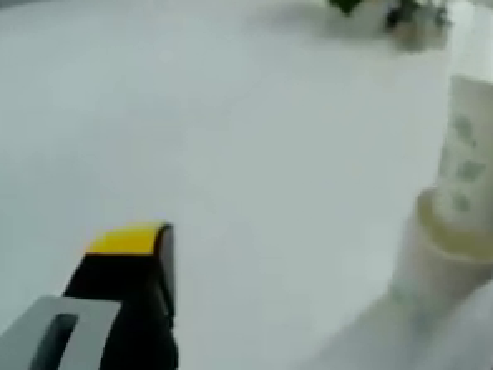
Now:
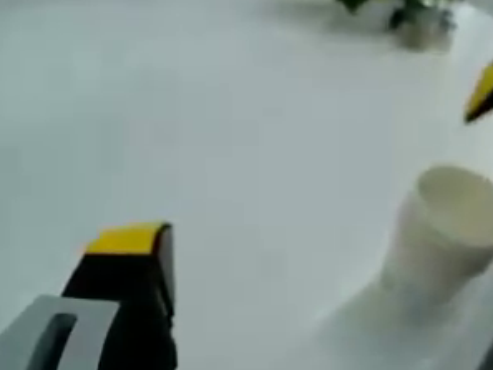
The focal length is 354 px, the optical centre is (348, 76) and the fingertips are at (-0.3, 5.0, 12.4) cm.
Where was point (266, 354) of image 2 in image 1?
[276, 368]
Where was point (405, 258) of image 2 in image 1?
[413, 270]
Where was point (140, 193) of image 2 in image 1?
[141, 207]
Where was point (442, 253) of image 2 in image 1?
[449, 265]
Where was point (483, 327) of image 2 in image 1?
out of view
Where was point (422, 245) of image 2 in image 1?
[429, 258]
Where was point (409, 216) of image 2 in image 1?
[414, 230]
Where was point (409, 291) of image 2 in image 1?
[418, 301]
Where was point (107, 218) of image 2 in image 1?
[108, 225]
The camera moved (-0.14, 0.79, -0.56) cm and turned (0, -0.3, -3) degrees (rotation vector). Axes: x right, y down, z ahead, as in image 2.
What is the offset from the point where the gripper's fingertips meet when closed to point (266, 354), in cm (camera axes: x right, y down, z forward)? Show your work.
In image 1: (276, 368)
Lens distortion: too large to triangulate
Estimated depth ~ 17.6 cm
Right of the camera ~ -5.4 cm
Down from the camera ~ 18.4 cm
From the fingertips = (right, down, depth) - fingertips = (-5.4, 18.4, 17.6) - (-0.3, 5.0, 12.4) = (-5.1, 13.4, 5.2) cm
If I closed now, would that point be between the fingertips? no
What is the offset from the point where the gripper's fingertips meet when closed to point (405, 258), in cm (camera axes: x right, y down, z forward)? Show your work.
In image 1: (413, 270)
Lens distortion: too large to triangulate
Estimated depth ~ 20.3 cm
Right of the camera ~ 3.7 cm
Down from the camera ~ 11.6 cm
From the fingertips = (right, down, depth) - fingertips = (3.7, 11.6, 20.3) - (-0.3, 5.0, 12.4) = (4.0, 6.6, 7.9) cm
If I closed now, would that point be between the fingertips? no
